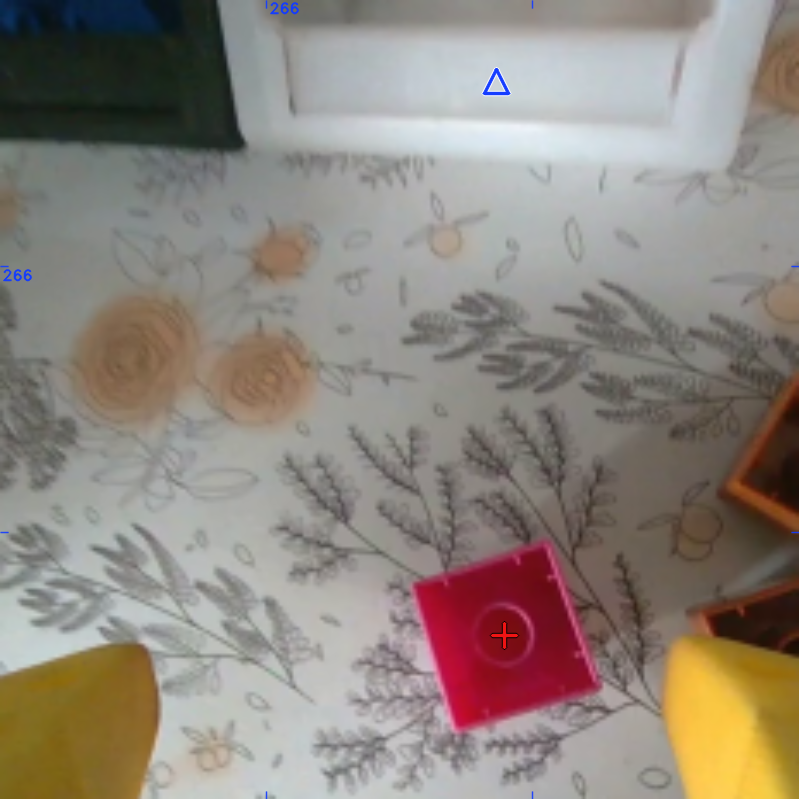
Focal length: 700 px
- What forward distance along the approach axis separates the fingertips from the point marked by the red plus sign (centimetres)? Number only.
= 4.7
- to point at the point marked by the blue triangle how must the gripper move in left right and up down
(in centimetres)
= right: 2.1, then up: 7.3
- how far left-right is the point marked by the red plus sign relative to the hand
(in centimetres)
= right: 2.1
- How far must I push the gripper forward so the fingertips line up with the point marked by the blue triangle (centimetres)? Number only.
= 10.6
